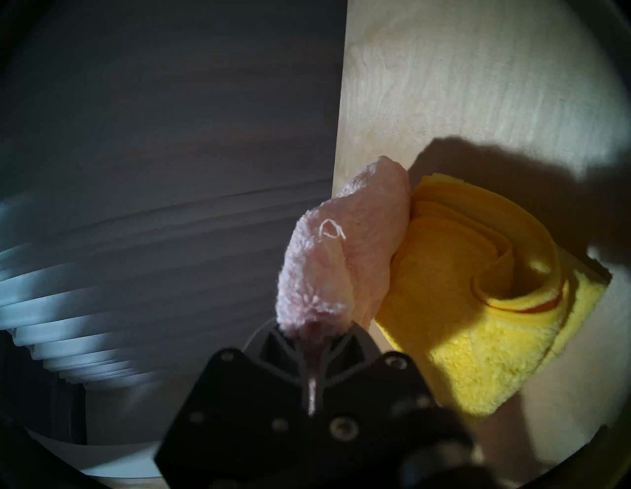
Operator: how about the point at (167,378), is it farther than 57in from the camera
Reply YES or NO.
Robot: YES
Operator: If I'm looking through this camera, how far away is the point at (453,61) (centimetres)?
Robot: I'd say 14.9cm.
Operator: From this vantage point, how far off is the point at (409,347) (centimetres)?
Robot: 20.1cm or so.
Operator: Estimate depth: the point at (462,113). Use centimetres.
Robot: About 16.1cm.
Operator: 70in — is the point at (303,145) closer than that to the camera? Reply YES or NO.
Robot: YES
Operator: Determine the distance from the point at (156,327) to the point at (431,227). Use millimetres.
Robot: About 1711mm, straight-line.
